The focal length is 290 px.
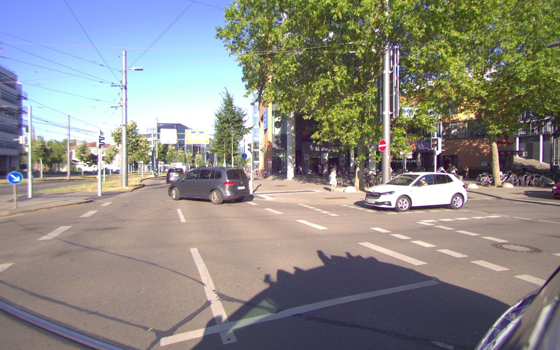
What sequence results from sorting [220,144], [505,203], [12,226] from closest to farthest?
[12,226] → [505,203] → [220,144]

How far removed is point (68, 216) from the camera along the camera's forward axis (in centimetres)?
859

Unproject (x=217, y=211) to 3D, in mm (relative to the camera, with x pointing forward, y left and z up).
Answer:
(9853, 2132, -1211)

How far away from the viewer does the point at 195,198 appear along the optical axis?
14.3 meters

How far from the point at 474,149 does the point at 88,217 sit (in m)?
58.6

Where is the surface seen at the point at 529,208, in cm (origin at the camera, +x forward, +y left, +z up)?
(1135, -965, -123)

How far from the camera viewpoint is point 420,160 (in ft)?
163

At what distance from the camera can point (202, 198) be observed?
47.3ft

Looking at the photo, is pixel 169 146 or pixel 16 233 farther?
pixel 169 146

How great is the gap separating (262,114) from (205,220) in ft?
150

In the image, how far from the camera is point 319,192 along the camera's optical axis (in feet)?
57.7

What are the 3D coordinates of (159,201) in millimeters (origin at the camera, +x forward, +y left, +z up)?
(12836, 5349, -1119)

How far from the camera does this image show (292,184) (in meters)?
24.1

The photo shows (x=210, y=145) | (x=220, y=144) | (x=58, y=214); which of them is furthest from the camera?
(x=210, y=145)

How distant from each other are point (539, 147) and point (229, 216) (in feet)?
304

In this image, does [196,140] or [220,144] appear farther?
[196,140]

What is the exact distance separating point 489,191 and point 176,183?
18326 millimetres

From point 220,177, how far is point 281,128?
1404 inches

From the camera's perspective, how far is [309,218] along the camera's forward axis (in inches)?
344

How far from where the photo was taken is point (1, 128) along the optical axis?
59802mm

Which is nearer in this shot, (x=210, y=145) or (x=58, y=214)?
(x=58, y=214)

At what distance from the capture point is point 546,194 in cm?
1712

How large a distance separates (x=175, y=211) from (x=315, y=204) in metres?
5.68
